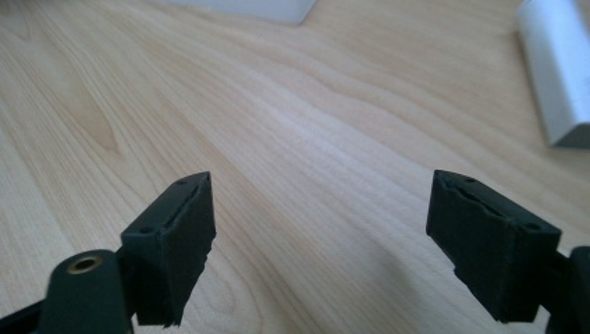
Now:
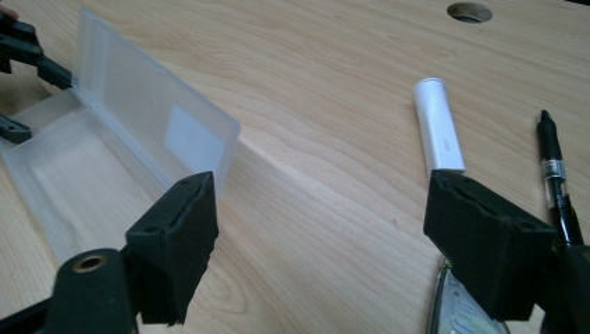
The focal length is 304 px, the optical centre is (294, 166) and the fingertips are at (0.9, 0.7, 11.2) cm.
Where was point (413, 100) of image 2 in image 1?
[517, 26]
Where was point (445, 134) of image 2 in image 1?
[586, 69]
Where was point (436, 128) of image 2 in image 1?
[567, 61]
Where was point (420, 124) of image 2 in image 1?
[531, 59]
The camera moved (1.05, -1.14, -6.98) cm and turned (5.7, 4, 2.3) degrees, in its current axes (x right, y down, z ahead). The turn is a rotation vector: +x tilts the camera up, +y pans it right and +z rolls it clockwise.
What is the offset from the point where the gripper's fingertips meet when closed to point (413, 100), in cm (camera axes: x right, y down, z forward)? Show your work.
Match in image 1: (517, 26)
Lens distortion: small
With the camera's turn undone = (517, 26) rotated by (-5.7, -4, -2.3) degrees = (473, 59)
Disparity in x = 473 - 413 = 60 px
Pixels from centre = 473 - 294 = 179 px
Depth = (focal length · move right - pixels from centre · move ahead) / disparity = (304 · 1.05 - 179 · (-6.98)) / 60 = (319.2 - (-1249.42)) / 60 = 1568.62 / 60 = 26.1 cm
Right of the camera = (x - centre x) · depth / focal length = (413 - 294) · 26.1 / 304 = 10.2 cm
Down from the camera = (y - centre y) · depth / focal length = (100 - 166) · 26.1 / 304 = -5.7 cm
Offset = (right, down, depth) - fingertips = (10.2, -5.7, 26.1) - (0.9, 0.7, 11.2) = (9.3, -6.4, 14.9) cm
Would the fingertips close on that exact spot? no
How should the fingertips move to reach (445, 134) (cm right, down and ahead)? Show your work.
Match in image 1: (586, 69)
Lens distortion: small
With the camera's turn undone = (586, 69) rotated by (-5.7, -4, -2.3) degrees = (538, 96)
Disparity in x = 538 - 445 = 93 px
Pixels from centre = 538 - 294 = 244 px
Depth = (focal length · move right - pixels from centre · move ahead) / disparity = (304 · 1.05 - 244 · (-6.98)) / 93 = (319.2 - (-1703.12)) / 93 = 2022.32 / 93 = 21.7 cm
Right of the camera = (x - centre x) · depth / focal length = (445 - 294) · 21.7 / 304 = 10.8 cm
Down from the camera = (y - centre y) · depth / focal length = (134 - 166) · 21.7 / 304 = -2.3 cm
Offset = (right, down, depth) - fingertips = (10.8, -2.3, 21.7) - (0.9, 0.7, 11.2) = (9.9, -3.0, 10.5) cm
Would the fingertips close on that exact spot? no
